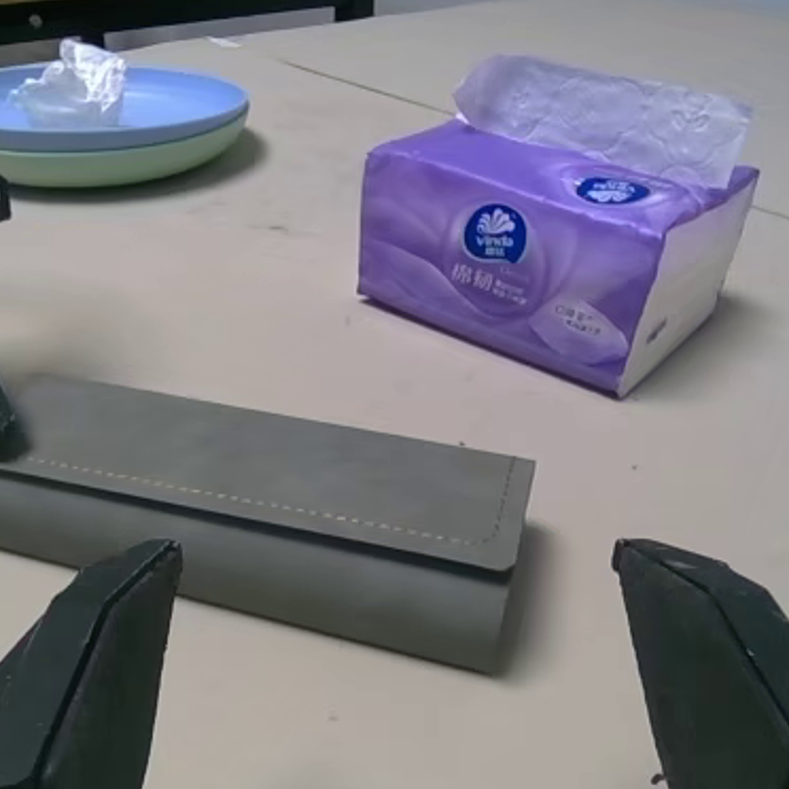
### For a 50 mm opening, is the white tissue wad at [664, 130] narrow enough?
Yes.

### How far does the green plate lie from the point of view of this shot, in millimeters? Answer in a sentence.
The range from the camera to the green plate is 433 mm.

### Any idea how far the green plate at [56, 170] is from the purple tissue box at [580, 266], in millimeters? Answer in a sentence.
The distance of the green plate at [56, 170] from the purple tissue box at [580, 266] is about 285 mm.

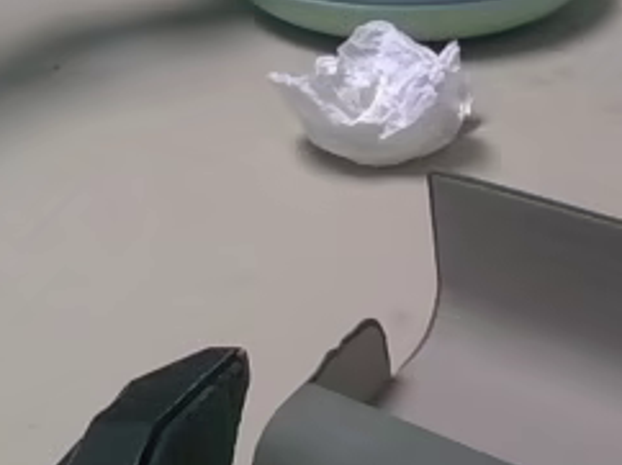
### How far does the green plate lie from the point of view of this shot, in millimeters? Answer in a sentence.
The range from the camera to the green plate is 436 mm.

### Any idea how far the green plate at [451, 21] is from the white tissue wad at [386, 104], in millimeters? Answer in a sentence.
The distance of the green plate at [451, 21] from the white tissue wad at [386, 104] is about 99 mm.

